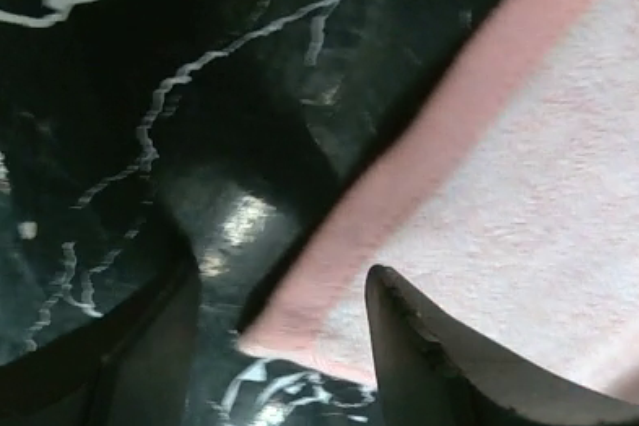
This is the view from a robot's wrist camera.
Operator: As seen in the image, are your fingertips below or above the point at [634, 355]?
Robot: Above.
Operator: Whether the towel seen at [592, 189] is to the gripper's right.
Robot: Yes.
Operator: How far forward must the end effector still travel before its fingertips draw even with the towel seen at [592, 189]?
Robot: About 35 millimetres.
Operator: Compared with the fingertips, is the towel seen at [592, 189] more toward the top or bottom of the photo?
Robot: Top.
